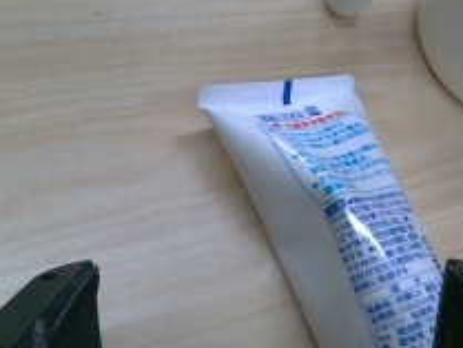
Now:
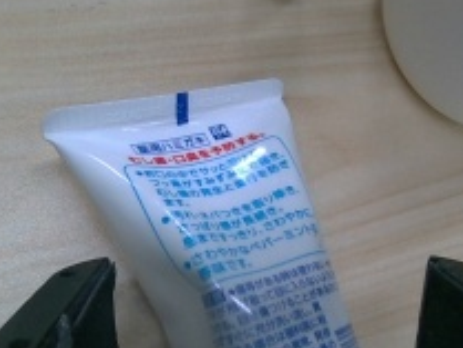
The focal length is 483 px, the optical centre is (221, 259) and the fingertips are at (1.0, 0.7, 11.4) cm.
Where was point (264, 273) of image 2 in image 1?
[367, 193]
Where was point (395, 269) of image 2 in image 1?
[444, 221]
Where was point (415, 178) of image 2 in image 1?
[453, 154]
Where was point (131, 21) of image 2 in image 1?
[238, 37]
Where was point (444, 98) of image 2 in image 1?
out of view
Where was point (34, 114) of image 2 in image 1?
[174, 100]
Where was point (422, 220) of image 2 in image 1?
[461, 185]
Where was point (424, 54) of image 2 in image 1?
[455, 57]
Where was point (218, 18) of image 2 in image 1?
[300, 36]
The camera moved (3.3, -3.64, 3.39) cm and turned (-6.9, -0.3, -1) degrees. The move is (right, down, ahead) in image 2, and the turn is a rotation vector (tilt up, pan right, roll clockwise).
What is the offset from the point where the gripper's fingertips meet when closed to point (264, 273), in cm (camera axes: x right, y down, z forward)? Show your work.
Same point in image 1: (367, 193)
Lens distortion: small
Without the rotation = (367, 193) rotated by (6.9, 0.3, 1) degrees = (375, 135)
Shift in y = 135 - 273 = -138 px
Pixels from centre = 135 - 259 = -124 px
Depth = (focal length × move down - pixels from centre × move ahead) / shift = (483 × (-3.64) - (-124) × 3.39) / (-138) = (-1758.12 - (-420.36)) / (-138) = -1337.76 / (-138) = 9.7 cm
Right of the camera = (x - centre x) × depth / focal length = (264 - 221) × 9.7 / 483 = 0.9 cm
Down from the camera = (y - centre y) × depth / focal length = (273 - 259) × 9.7 / 483 = 0.3 cm
Offset = (right, down, depth) - fingertips = (0.9, 0.3, 9.7) - (1.0, 0.7, 11.4) = (-0.1, -0.4, -1.7) cm
If I closed now, would that point be between the fingertips? yes
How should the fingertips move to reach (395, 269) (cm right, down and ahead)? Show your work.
Same point in image 1: (444, 221)
Lens distortion: small
Without the rotation = (444, 221) rotated by (6.9, 0.3, 1) degrees = (452, 165)
Shift in y = 165 - 269 = -104 px
Pixels from centre = 165 - 259 = -94 px
Depth = (focal length × move down - pixels from centre × move ahead) / shift = (483 × (-3.64) - (-94) × 3.39) / (-104) = (-1758.12 - (-318.66)) / (-104) = -1439.46 / (-104) = 13.8 cm
Right of the camera = (x - centre x) × depth / focal length = (395 - 221) × 13.8 / 483 = 5.0 cm
Down from the camera = (y - centre y) × depth / focal length = (269 - 259) × 13.8 / 483 = 0.3 cm
Offset = (right, down, depth) - fingertips = (5.0, 0.3, 13.8) - (1.0, 0.7, 11.4) = (4.0, -0.4, 2.4) cm
If I closed now, would that point be between the fingertips? no
